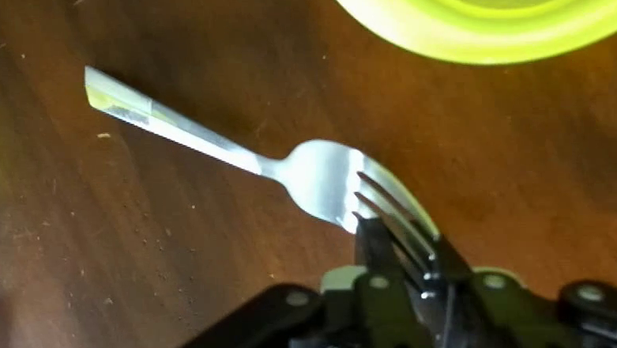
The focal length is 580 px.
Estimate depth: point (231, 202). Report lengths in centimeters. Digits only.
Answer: 24.1
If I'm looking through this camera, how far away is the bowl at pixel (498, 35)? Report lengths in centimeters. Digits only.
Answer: 16.6
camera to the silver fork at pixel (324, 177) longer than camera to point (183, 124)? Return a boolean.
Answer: False
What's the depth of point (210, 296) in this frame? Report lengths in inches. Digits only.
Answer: 9.8
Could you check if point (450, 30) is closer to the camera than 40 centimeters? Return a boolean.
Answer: True
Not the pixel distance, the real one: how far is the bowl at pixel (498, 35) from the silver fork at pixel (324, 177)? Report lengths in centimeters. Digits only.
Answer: 6.6
